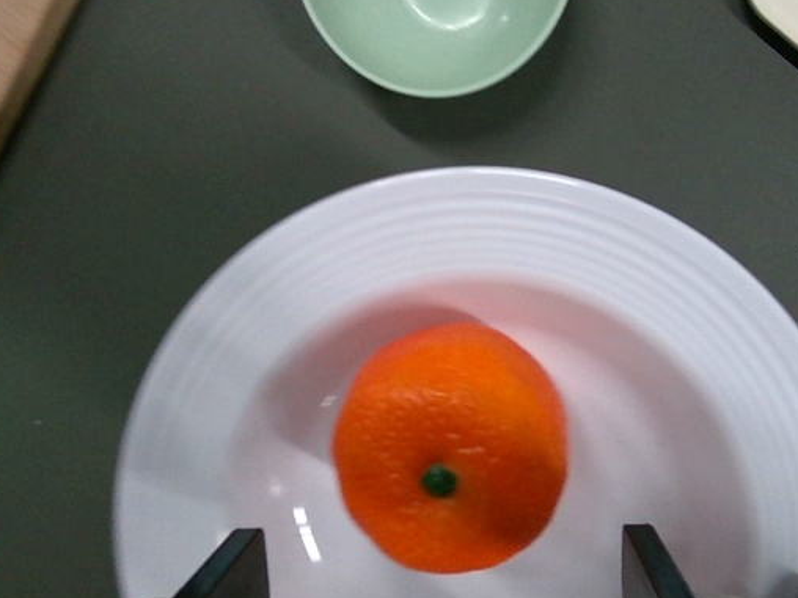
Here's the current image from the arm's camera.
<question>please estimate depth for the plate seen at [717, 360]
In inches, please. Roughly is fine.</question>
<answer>7 in</answer>
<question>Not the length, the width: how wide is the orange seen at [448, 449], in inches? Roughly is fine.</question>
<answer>3 in</answer>
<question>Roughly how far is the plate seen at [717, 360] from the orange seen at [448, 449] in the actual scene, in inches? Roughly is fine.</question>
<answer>3 in</answer>
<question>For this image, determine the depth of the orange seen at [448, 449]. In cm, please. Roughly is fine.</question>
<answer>16 cm</answer>
